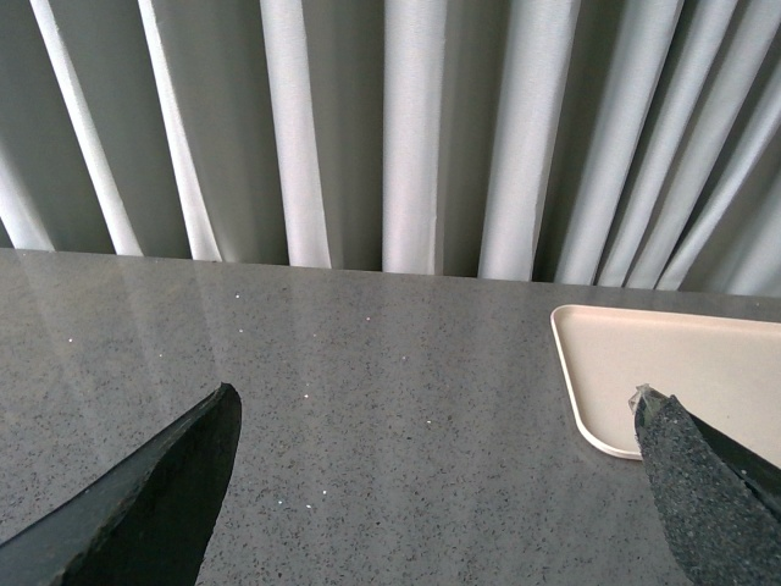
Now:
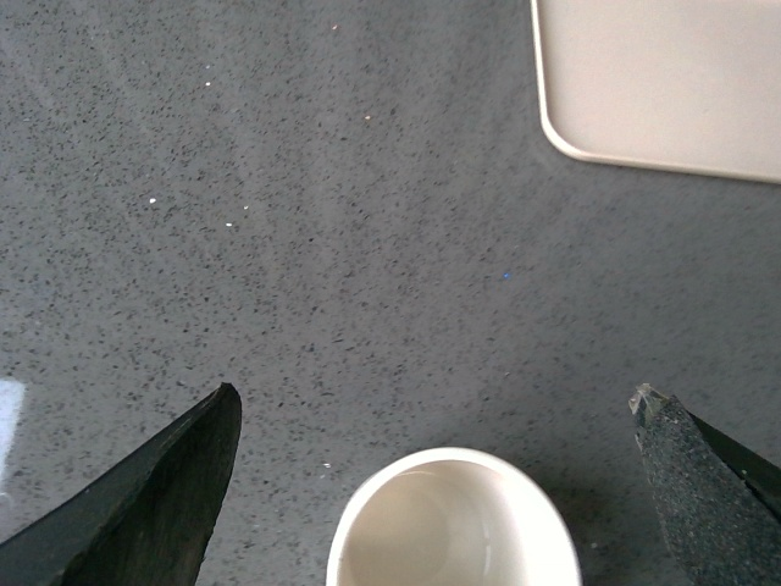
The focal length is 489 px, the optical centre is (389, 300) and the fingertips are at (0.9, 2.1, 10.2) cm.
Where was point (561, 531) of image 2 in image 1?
out of view
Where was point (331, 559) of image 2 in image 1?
out of view
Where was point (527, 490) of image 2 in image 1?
out of view
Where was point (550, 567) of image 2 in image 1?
out of view
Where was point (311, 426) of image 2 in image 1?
out of view
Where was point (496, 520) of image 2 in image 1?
out of view
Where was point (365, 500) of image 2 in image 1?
out of view
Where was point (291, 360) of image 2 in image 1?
out of view
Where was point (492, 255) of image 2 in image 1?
[547, 545]
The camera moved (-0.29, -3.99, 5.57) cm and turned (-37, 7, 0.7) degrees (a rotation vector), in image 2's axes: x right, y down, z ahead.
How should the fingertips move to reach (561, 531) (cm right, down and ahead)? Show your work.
Same point in image 1: out of view, so can't triangulate
Depth by eye ≈ 19.3 cm
Right of the camera = (x - centre x) · depth / focal length = (561 - 389) · 19.3 / 489 = 6.8 cm
Down from the camera = (y - centre y) · depth / focal length = (531 - 300) · 19.3 / 489 = 9.1 cm
Offset = (right, down, depth) - fingertips = (6.8, 9.1, 19.3) - (0.9, 2.1, 10.2) = (5.9, 7.0, 9.1) cm
Between the fingers? no
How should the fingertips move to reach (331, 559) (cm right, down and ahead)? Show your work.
Same point in image 1: out of view, so can't triangulate
Depth by eye ≈ 17.0 cm
Right of the camera = (x - centre x) · depth / focal length = (331 - 389) · 17.0 / 489 = -2.0 cm
Down from the camera = (y - centre y) · depth / focal length = (559 - 300) · 17.0 / 489 = 9.0 cm
Offset = (right, down, depth) - fingertips = (-2.0, 9.0, 17.0) - (0.9, 2.1, 10.2) = (-2.9, 6.9, 6.8) cm
Between the fingers? no
